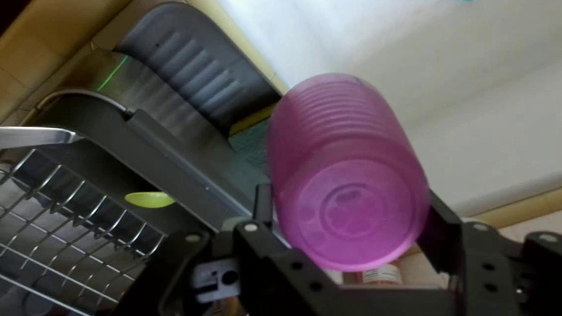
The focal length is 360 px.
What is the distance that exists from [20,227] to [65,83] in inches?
12.56

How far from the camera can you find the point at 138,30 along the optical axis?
1.031 feet

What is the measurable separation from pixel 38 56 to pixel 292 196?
377mm

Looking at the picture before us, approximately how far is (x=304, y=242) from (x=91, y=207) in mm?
419

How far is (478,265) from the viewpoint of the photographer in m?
0.095

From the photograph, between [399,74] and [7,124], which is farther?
[399,74]

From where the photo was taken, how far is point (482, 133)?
0.634m

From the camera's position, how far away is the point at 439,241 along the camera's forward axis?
136mm

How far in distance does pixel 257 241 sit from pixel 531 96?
62.9 centimetres

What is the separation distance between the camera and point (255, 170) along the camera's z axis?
382 millimetres

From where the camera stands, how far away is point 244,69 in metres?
0.332

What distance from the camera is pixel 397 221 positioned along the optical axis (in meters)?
0.146

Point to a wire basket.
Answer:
(60, 219)

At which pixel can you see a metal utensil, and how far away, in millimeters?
(8,138), 234 millimeters

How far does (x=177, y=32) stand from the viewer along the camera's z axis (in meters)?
0.314

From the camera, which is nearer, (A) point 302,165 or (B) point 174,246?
(B) point 174,246

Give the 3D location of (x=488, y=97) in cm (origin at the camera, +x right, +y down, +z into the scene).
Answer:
(33.0, -9.6, 58.9)

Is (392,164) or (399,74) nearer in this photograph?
(392,164)

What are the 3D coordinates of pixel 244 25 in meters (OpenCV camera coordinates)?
(-0.037, -0.136, 0.377)
